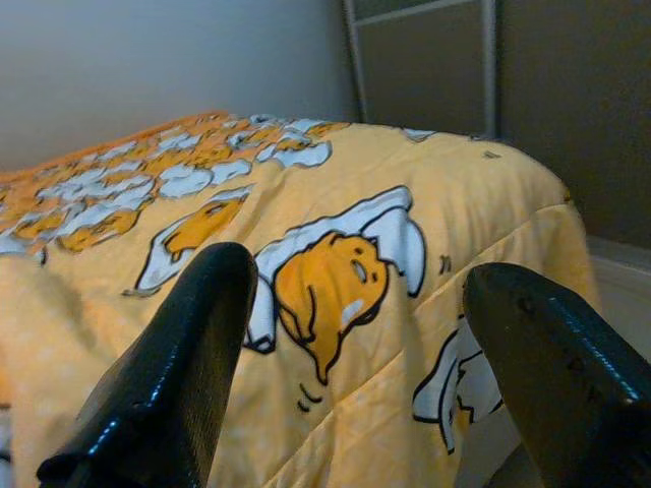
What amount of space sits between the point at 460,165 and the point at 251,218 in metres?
0.305

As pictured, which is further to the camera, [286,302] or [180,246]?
[180,246]

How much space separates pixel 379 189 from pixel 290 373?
27.7 cm

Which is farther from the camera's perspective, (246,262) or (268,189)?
(268,189)

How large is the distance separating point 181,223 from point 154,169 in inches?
17.04

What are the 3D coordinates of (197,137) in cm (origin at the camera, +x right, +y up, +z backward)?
(-36.1, 28.9, -116.4)

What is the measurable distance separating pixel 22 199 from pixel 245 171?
61.8cm

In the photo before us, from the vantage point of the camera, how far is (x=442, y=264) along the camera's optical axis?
0.481m

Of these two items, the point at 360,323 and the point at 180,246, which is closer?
the point at 360,323

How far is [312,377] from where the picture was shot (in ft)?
1.318

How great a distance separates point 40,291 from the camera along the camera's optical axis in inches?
15.94

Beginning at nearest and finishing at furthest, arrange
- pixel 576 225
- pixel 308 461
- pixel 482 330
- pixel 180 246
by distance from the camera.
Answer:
pixel 482 330 → pixel 308 461 → pixel 180 246 → pixel 576 225

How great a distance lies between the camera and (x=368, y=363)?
41.6 centimetres

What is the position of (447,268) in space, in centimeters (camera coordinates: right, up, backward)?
(14.1, -3.4, -48.2)

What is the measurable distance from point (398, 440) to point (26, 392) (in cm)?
32.7

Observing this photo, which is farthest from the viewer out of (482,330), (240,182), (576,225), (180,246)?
(240,182)

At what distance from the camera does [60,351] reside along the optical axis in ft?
1.137

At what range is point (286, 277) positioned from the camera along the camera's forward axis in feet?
1.455

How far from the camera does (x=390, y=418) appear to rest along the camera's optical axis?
0.408 m

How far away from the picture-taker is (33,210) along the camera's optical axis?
2.870 ft

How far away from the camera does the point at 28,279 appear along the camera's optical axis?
1.361ft

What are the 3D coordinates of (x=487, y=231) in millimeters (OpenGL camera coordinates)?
(207, 11, -527)

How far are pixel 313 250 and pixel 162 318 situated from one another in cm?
40.2
